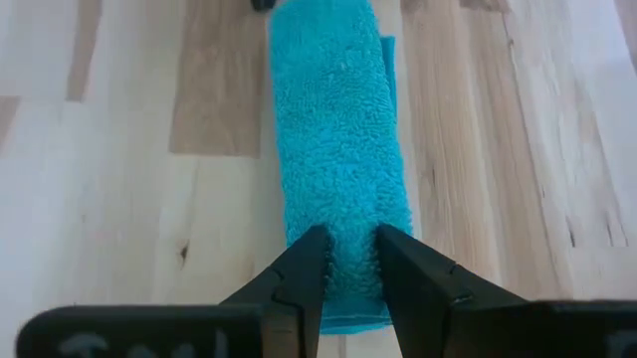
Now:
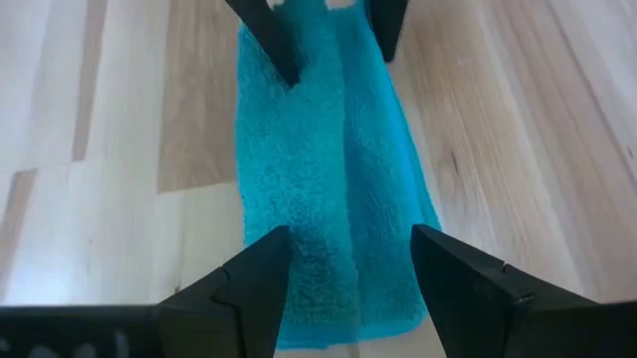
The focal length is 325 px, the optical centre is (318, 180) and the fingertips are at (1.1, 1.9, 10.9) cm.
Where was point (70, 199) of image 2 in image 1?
[62, 140]
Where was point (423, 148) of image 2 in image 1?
[411, 160]
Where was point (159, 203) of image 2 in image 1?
[170, 162]
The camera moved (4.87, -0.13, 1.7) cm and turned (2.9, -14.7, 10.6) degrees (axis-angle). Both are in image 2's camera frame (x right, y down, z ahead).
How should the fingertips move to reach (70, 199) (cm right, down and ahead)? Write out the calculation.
In image 1: (62, 140)
Lens distortion: small
With the camera's turn undone = (62, 140) rotated by (-2.9, 14.7, -10.6) degrees = (175, 195)
Disparity in x = 175 - 70 = 105 px
Pixels from centre = 175 - 318 = -143 px
Depth = (focal length * move right - pixels from centre * move ahead) / disparity = (325 * 4.87 - (-143) * 1.7) / 105 = (1582.75 - (-243.1)) / 105 = 1825.85 / 105 = 17.4 cm
Right of the camera ~ -13.5 cm
Down from the camera ~ 1.0 cm
From the fingertips = (right, down, depth) - fingertips = (-13.5, 1.0, 17.4) - (1.1, 1.9, 10.9) = (-14.6, -0.9, 6.5) cm
Is that point where the fingertips would close? no
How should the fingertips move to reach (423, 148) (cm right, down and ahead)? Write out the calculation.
In image 1: (411, 160)
Lens distortion: small
With the camera's turn undone = (411, 160) rotated by (-2.9, 14.7, -10.6) degrees = (505, 148)
Disparity in x = 505 - 423 = 82 px
Pixels from centre = 505 - 318 = 187 px
Depth = (focal length * move right - pixels from centre * move ahead) / disparity = (325 * 4.87 - 187 * 1.7) / 82 = (1582.75 - 317.9) / 82 = 1264.85 / 82 = 15.4 cm
Right of the camera = (x - centre x) * depth / focal length = (423 - 318) * 15.4 / 325 = 5.0 cm
Down from the camera = (y - centre y) * depth / focal length = (148 - 180) * 15.4 / 325 = -1.5 cm
From the fingertips = (right, down, depth) - fingertips = (5.0, -1.5, 15.4) - (1.1, 1.9, 10.9) = (3.9, -3.4, 4.5) cm
Is that point where the fingertips would close? no
